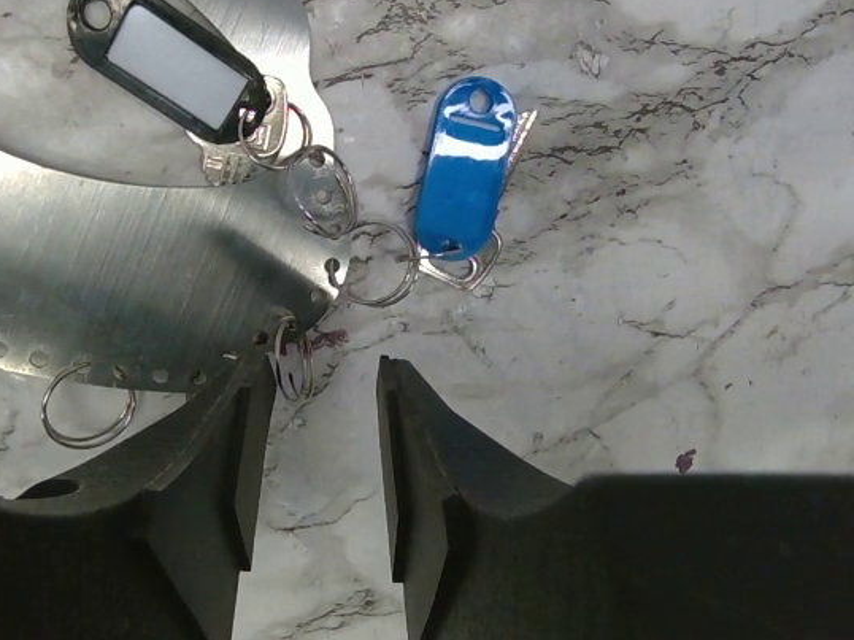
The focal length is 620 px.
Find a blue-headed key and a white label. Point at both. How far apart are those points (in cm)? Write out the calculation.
Blue-headed key: pixel (465, 175), depth: about 16.5 cm
White label: pixel (169, 61), depth: about 14.5 cm
Difference in the image plane: about 7.7 cm
Depth difference = 16.5 - 14.5 = 2.0 cm
Total distance = sqrt(difference in the image plane^2 + depth difference^2) = sqrt(7.7^2 + 2.0^2) = 8.0 cm
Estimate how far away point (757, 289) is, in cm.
20.3
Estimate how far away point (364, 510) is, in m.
0.19
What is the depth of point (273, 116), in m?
0.15
